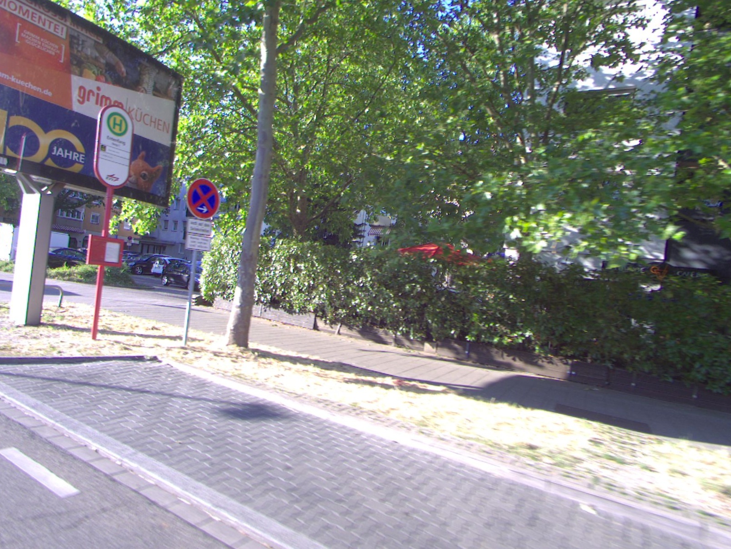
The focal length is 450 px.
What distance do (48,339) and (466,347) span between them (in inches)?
330

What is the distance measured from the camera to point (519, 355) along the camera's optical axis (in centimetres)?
1026

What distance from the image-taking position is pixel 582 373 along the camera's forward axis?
31.8ft

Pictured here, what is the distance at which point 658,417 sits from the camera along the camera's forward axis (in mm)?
7579

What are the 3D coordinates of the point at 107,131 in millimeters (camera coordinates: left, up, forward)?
(3853, 2052, 6595)

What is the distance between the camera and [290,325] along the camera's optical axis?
13.1 meters

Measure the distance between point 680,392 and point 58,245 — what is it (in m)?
25.9

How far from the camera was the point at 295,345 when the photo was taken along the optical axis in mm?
9747

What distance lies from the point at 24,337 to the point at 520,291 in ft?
29.8

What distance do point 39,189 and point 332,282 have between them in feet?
22.0

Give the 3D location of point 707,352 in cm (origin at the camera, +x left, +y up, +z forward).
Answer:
(-615, -135, 839)

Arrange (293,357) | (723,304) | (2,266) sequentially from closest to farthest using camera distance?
1. (293,357)
2. (723,304)
3. (2,266)

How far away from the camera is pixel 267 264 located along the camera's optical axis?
13.4m

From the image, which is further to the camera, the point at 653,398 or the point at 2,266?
the point at 2,266

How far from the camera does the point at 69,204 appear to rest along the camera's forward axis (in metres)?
50.6

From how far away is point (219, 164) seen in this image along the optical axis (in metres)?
10.4

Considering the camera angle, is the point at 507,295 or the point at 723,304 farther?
the point at 507,295

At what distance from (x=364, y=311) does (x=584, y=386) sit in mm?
5201

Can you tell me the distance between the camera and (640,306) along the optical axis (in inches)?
362

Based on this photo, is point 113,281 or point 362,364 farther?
point 113,281

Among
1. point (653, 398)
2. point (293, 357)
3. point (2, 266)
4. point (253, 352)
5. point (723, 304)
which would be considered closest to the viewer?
point (253, 352)

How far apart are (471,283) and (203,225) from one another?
630 cm

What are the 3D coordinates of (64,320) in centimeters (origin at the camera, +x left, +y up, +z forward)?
(595, -87, 861)
